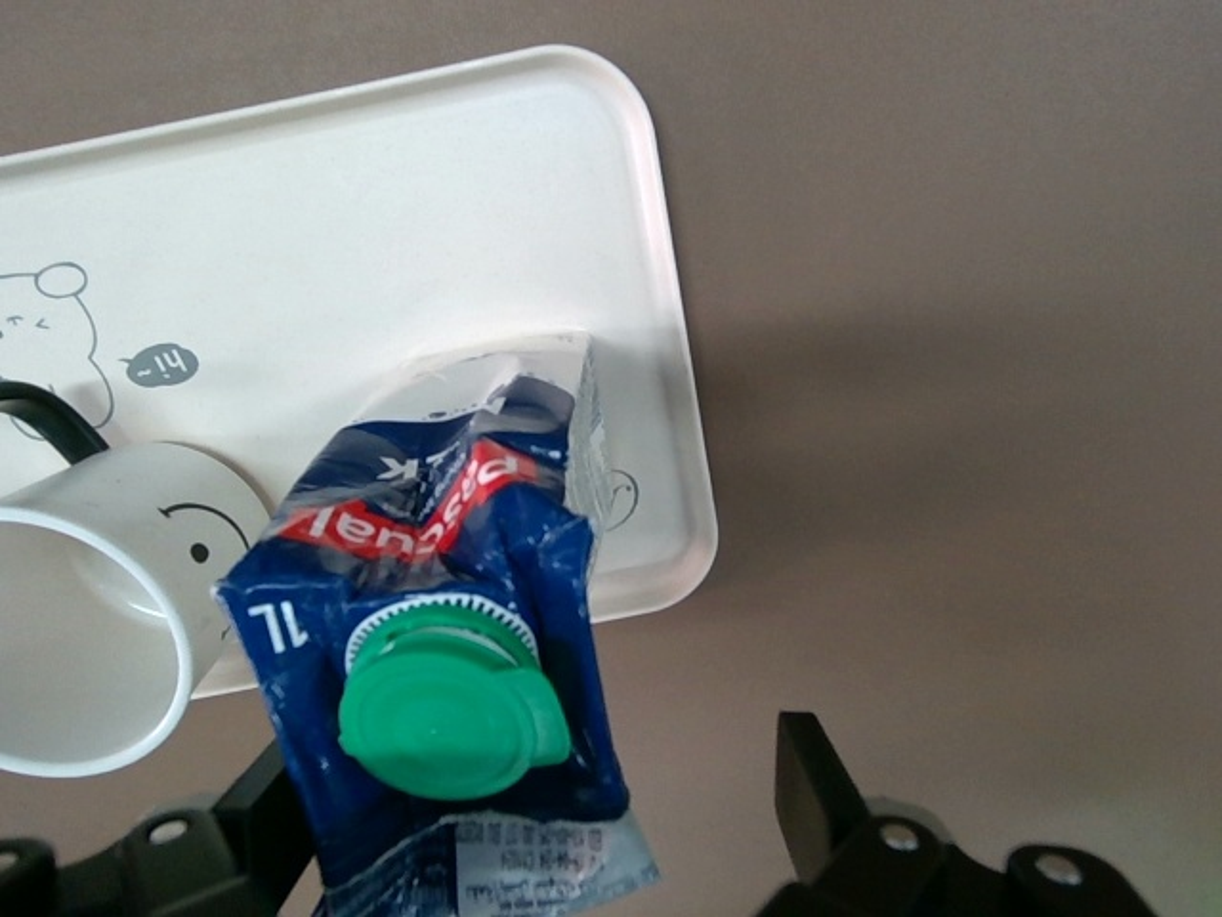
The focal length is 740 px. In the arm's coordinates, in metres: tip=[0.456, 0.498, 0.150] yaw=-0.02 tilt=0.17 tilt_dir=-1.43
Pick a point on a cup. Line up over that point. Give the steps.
Cup: pixel (117, 545)
Going straight down, the gripper lands at: (567, 730)
Error right in the image ≈ -0.135 m
Error up in the image ≈ 0.020 m
Image right, in the arm's axes = (cos(yaw), sin(yaw)) = (cos(-0.02), sin(-0.02)) = (1.000, -0.020)
Image up, in the arm's axes = (-sin(yaw), cos(yaw)) = (0.020, 1.000)
Move = error right × image right + error up × image up = -0.135 × (1.000, -0.020) + 0.020 × (0.020, 1.000) = (-0.135, 0.023) m
Goal = tip + move = (0.456, 0.498) + (-0.135, 0.023) = (0.321, 0.521) m
Length of the move = √((-0.135)² + 0.023²) = 0.137 m
Already lined up (within 0.02 m)? 0.137 ≥ 0.02, so no
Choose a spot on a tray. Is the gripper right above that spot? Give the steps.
Tray: pixel (235, 268)
Going straight down, the gripper lands at: (567, 730)
Error right in the image ≈ -0.125 m
Error up in the image ≈ 0.098 m
Image right, in the arm's axes = (cos(yaw), sin(yaw)) = (cos(-0.02), sin(-0.02)) = (1.000, -0.020)
Image up, in the arm's axes = (-sin(yaw), cos(yaw)) = (0.020, 1.000)
Move = error right × image right + error up × image up = -0.125 × (1.000, -0.020) + 0.098 × (0.020, 1.000) = (-0.123, 0.101) m
Goal = tip + move = (0.456, 0.498) + (-0.123, 0.101) = (0.333, 0.599) m
Length of the move = √((-0.123)² + 0.101²) = 0.159 m
Lined up (within 0.02 m)? 0.159 ≥ 0.02, so no
